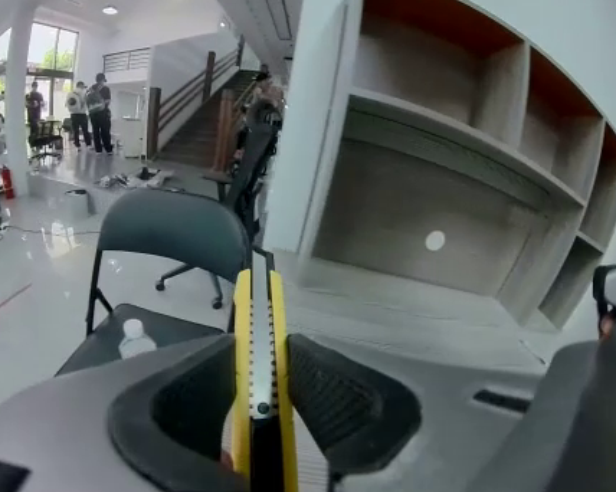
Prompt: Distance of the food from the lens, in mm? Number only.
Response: Not in view.

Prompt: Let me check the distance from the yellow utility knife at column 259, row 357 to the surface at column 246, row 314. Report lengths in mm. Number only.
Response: 22

